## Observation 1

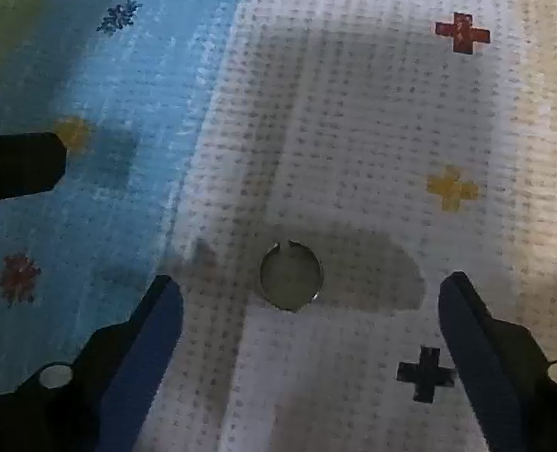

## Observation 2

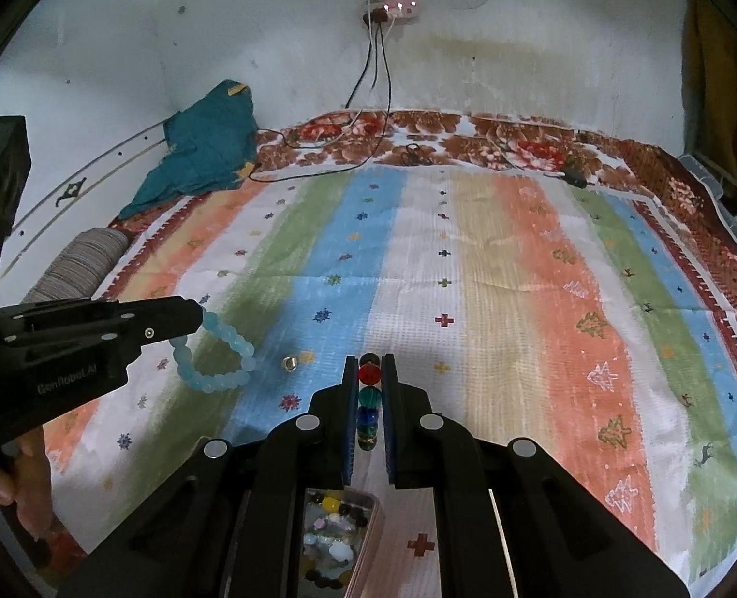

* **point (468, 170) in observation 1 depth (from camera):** 13 centimeters.
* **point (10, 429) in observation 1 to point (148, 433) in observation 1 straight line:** 7 centimeters.
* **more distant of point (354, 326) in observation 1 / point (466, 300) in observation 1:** Point (354, 326) in observation 1.
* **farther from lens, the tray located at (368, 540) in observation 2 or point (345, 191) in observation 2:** Point (345, 191) in observation 2.
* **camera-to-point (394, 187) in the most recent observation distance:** 58 centimeters.
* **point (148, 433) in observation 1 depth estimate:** 13 centimeters.
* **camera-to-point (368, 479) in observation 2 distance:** 21 centimeters.
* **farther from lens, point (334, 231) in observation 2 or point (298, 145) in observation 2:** Point (298, 145) in observation 2.
